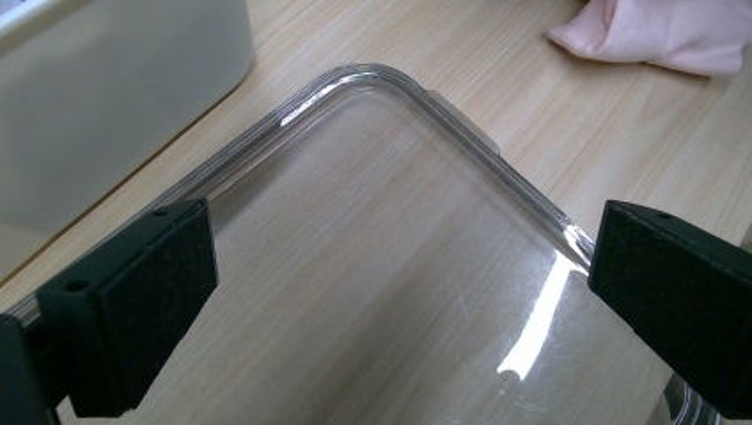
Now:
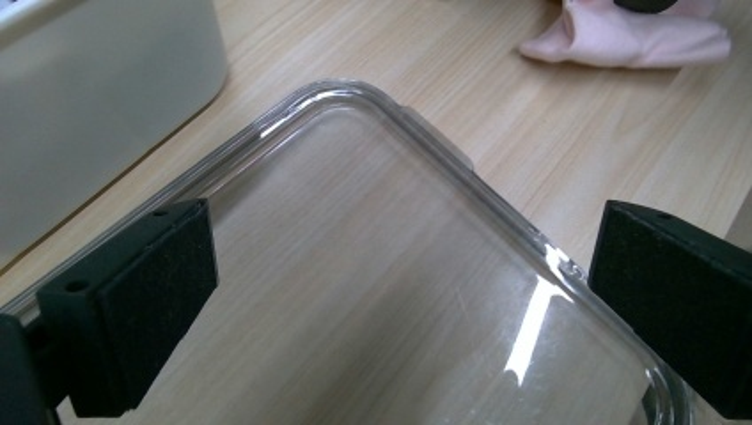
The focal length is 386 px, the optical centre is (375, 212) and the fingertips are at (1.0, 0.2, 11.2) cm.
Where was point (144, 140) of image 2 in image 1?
[174, 124]
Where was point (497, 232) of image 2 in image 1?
[524, 216]
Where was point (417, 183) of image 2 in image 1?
[443, 166]
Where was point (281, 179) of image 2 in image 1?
[308, 163]
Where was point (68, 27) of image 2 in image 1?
[108, 7]
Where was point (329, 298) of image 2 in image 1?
[357, 280]
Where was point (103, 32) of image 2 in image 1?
[141, 12]
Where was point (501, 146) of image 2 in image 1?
[526, 130]
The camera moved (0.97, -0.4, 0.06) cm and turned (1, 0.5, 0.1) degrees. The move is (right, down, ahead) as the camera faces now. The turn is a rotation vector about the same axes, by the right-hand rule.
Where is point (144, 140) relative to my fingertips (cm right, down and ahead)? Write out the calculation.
Same point in image 1: (174, 124)
Lens distortion: small
With the camera's turn undone = (174, 124) rotated by (-1, -0.5, -0.1) degrees = (170, 131)
Shift in x = 170 - 144 = 26 px
Pixels from centre = 170 - 375 = -205 px
Depth = (focal length × move right - pixels from centre × move ahead) / shift = (386 × 0.97 - (-205) × 0.06) / 26 = (374.42 - (-12.3)) / 26 = 386.72 / 26 = 14.9 cm
Right of the camera = (x - centre x) × depth / focal length = (144 - 375) × 14.9 / 386 = -8.9 cm
Down from the camera = (y - centre y) × depth / focal length = (140 - 212) × 14.9 / 386 = -2.8 cm
From the fingertips = (right, down, depth) - fingertips = (-8.9, -2.8, 14.9) - (1.0, 0.2, 11.2) = (-9.9, -3.0, 3.7) cm
Between the fingers? no
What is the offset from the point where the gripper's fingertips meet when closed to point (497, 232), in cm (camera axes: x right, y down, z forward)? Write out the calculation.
Same point in image 1: (524, 216)
Lens distortion: small
With the camera's turn undone = (524, 216) rotated by (-1, -0.5, -0.1) degrees = (520, 222)
Shift in x = 520 - 497 = 23 px
Pixels from centre = 520 - 375 = 145 px
Depth = (focal length × move right - pixels from centre × move ahead) / shift = (386 × 0.97 - 145 × 0.06) / 23 = (374.42 - 8.7) / 23 = 365.72 / 23 = 15.9 cm
Right of the camera = (x - centre x) × depth / focal length = (497 - 375) × 15.9 / 386 = 5.0 cm
Down from the camera = (y - centre y) × depth / focal length = (232 - 212) × 15.9 / 386 = 0.8 cm
From the fingertips = (right, down, depth) - fingertips = (5.0, 0.8, 15.9) - (1.0, 0.2, 11.2) = (4.0, 0.6, 4.7) cm
Between the fingers? no
